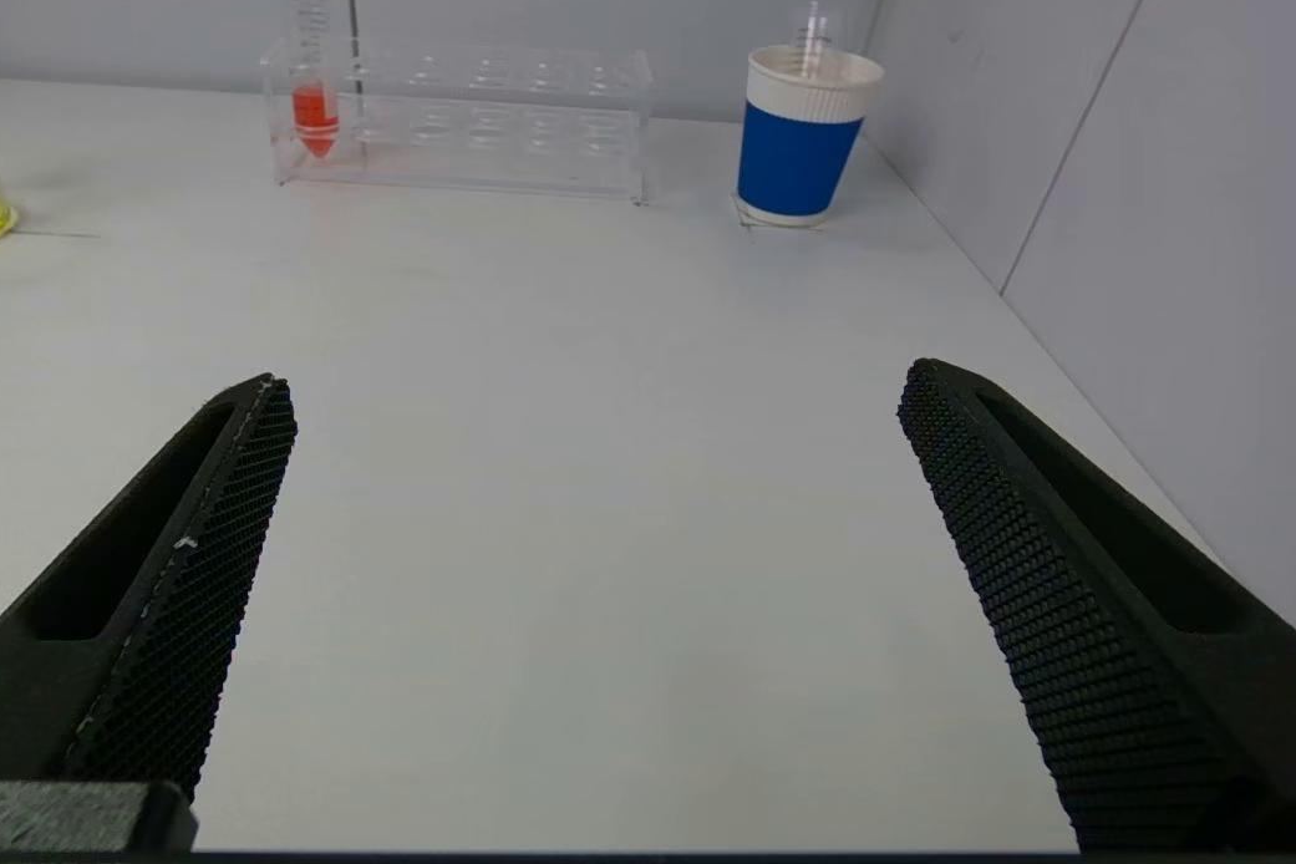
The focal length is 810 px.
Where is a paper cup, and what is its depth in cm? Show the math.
Position in the image: (803, 108)
Edges: (801, 225), (815, 77)
Span in the image = sqrt((815 - 801)^2 + (225 - 77)^2) = 149 px
Physical span: about 8.8 cm
Distance = focal length * physical span / span in the image = 810 * 8.8 / 149 = 47.8 cm
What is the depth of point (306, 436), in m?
0.326
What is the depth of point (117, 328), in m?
0.380
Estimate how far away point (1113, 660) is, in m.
0.078
